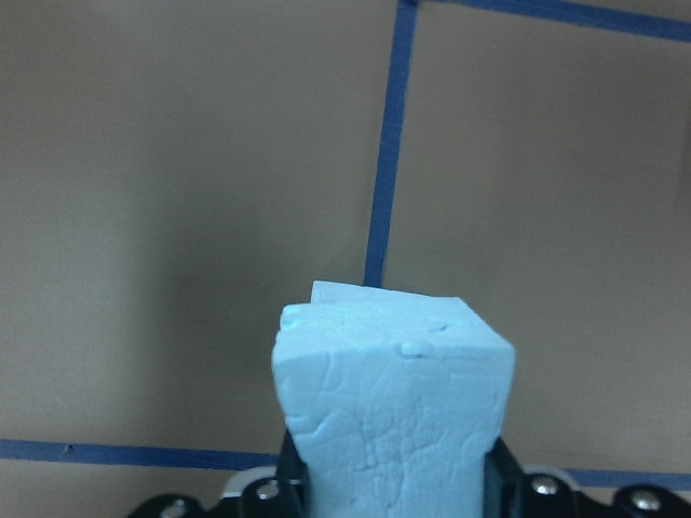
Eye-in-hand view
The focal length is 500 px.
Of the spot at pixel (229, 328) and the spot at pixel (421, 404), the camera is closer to the spot at pixel (421, 404).
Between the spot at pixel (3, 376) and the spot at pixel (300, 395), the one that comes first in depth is the spot at pixel (300, 395).
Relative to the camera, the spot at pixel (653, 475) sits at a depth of 11 in.
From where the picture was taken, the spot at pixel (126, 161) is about 9 in away.
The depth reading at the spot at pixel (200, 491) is 10 in.
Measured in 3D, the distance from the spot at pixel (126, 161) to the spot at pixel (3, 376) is 5 in.
